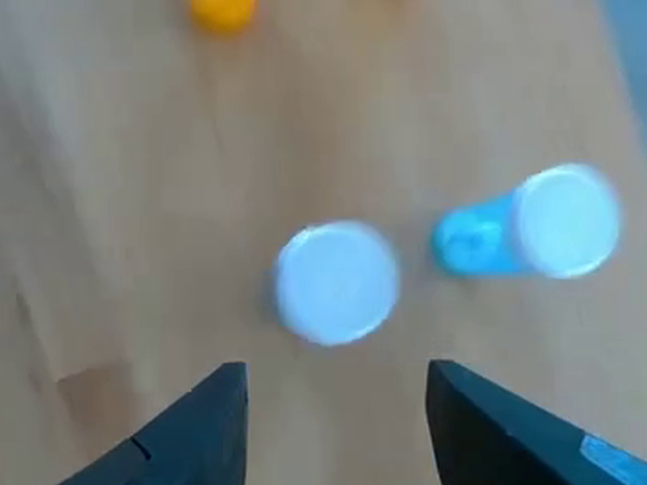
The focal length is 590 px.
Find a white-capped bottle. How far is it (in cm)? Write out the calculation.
Position in the image: (338, 283)
Edges: (274, 283), (398, 283)
Apparent size = 398 - 274 = 124 px
Real size ≈ 2.9 cm
Distance from the camera = focal length * real size / apparent size = 590 * 2.9 / 124 = 13.8 cm
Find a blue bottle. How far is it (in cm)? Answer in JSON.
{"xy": [525, 230], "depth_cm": 14.0}
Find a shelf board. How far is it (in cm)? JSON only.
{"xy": [462, 103], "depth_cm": 20.2}
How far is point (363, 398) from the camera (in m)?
0.195
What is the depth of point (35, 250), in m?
0.318
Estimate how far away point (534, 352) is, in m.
0.204
